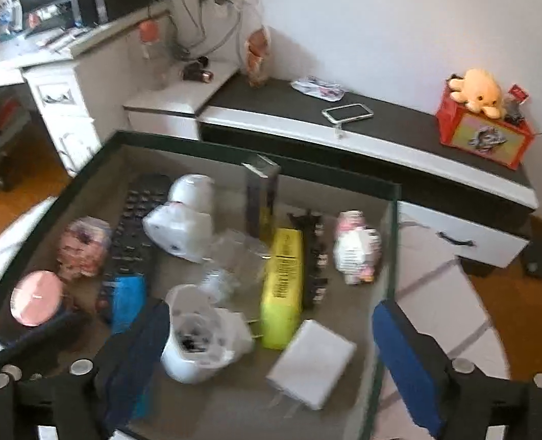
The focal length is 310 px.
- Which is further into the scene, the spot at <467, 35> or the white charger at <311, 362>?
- The spot at <467, 35>.
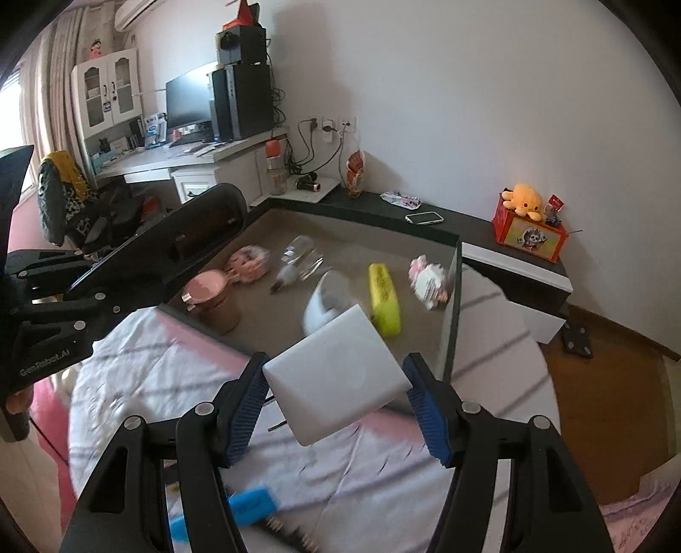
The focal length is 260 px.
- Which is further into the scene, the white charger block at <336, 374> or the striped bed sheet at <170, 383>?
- The striped bed sheet.
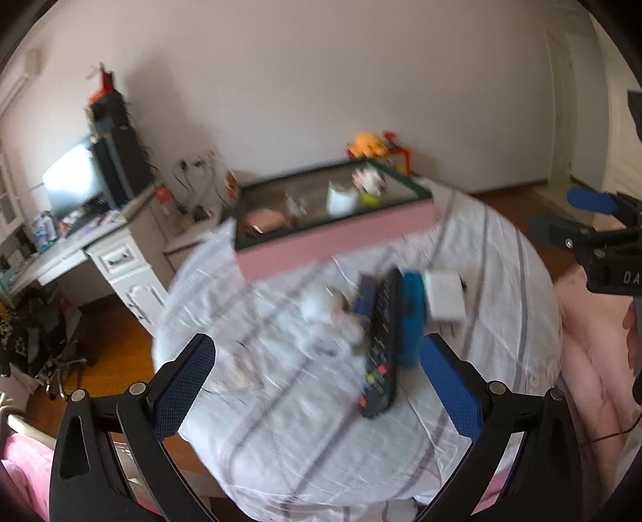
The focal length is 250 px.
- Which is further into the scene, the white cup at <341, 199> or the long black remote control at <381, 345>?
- The white cup.
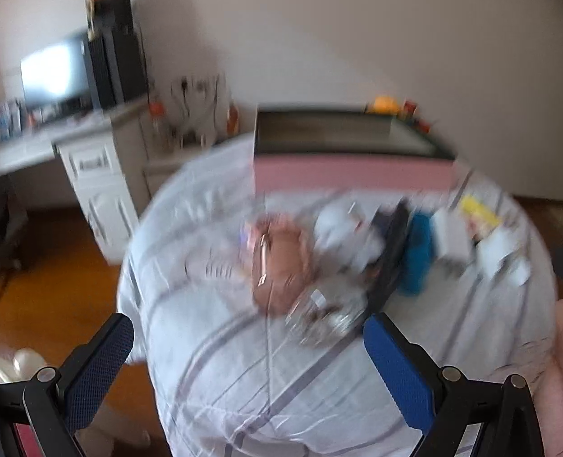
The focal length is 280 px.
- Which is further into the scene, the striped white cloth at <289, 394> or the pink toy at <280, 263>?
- The pink toy.
